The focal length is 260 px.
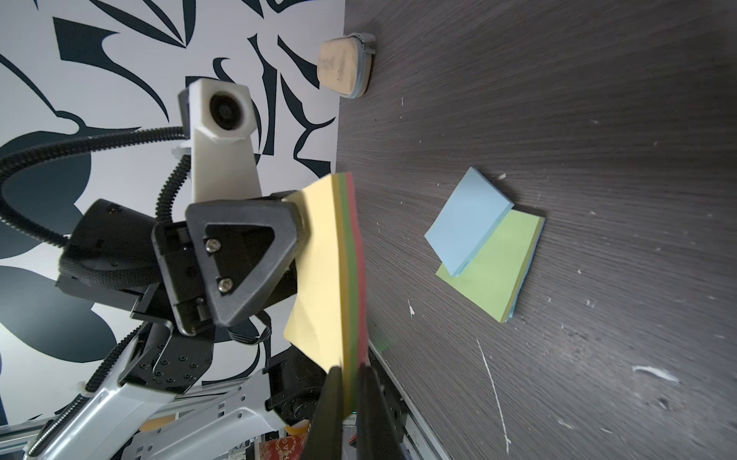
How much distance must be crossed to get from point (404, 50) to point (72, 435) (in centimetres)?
53.0

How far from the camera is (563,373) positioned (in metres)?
0.166

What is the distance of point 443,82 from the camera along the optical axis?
0.856 ft

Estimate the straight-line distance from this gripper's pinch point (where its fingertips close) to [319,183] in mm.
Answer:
69

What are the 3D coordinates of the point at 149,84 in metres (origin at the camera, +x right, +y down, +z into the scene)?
(-0.387, -0.261, 0.488)

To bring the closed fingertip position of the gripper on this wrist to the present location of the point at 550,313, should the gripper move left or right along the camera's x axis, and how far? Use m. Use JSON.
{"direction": "right", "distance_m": 0.130}

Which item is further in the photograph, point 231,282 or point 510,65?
point 510,65

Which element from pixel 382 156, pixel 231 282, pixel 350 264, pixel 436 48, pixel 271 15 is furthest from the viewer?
pixel 271 15

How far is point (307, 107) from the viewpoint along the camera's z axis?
1.937 feet

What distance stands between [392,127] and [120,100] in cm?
51.2

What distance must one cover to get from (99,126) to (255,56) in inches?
12.39

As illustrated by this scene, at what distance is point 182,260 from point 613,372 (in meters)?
0.249

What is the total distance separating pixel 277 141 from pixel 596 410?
617mm

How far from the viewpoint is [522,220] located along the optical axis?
183 mm

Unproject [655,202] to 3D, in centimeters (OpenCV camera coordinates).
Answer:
(14.9, -1.4, 12.8)

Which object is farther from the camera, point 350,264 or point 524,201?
point 524,201

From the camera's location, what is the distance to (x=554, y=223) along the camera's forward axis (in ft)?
0.555

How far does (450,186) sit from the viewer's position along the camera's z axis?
0.255 metres

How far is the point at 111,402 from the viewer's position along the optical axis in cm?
24.5

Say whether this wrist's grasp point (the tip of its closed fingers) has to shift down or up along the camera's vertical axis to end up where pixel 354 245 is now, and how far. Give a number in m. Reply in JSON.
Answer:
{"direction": "up", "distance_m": 0.046}

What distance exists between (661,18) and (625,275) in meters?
0.119

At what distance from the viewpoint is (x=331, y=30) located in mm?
560

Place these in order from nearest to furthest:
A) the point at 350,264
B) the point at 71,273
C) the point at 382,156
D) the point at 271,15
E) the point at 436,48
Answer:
the point at 350,264 → the point at 71,273 → the point at 436,48 → the point at 382,156 → the point at 271,15

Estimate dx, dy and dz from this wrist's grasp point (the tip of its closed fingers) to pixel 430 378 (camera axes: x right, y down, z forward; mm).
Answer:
(83, 100, 190)

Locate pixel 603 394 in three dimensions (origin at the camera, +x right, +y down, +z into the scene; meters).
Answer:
(0.142, 0.086, 0.147)

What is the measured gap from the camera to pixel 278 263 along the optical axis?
0.118 meters

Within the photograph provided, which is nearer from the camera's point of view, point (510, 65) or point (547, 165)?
point (547, 165)
